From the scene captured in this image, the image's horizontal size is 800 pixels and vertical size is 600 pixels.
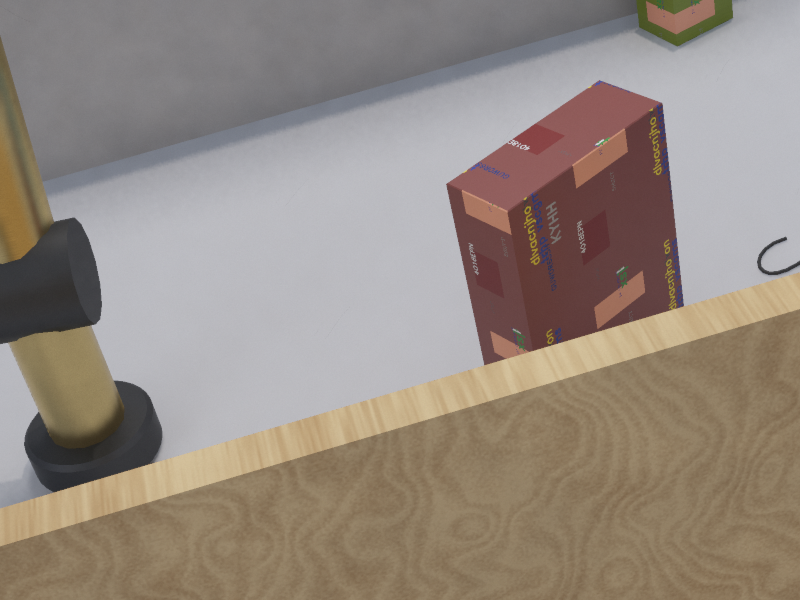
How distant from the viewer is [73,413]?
4.024ft

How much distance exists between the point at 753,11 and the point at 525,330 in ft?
2.181

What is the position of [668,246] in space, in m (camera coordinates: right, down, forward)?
(0.207, -0.041, 1.213)

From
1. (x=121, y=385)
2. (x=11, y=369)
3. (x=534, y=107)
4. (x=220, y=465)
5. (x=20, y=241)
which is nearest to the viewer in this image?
(x=220, y=465)

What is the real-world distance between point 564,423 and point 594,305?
598 mm

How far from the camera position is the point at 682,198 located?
141.4 centimetres

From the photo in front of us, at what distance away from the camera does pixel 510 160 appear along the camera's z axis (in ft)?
3.675

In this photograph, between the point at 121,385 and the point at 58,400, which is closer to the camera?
the point at 58,400

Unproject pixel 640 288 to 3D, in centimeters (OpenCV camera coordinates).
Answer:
(18.5, -0.9, 120.9)

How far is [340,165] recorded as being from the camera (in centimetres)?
156.8

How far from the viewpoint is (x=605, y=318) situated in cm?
119.3

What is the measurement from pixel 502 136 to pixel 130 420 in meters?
0.501

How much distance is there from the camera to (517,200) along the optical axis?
1.080 metres

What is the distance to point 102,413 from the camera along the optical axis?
1.240 metres

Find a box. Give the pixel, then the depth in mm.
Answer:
(570, 225), 1123 mm

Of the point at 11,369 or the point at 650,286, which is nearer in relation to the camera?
the point at 650,286

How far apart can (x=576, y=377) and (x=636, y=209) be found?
2.006ft

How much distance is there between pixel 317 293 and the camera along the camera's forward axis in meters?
1.408
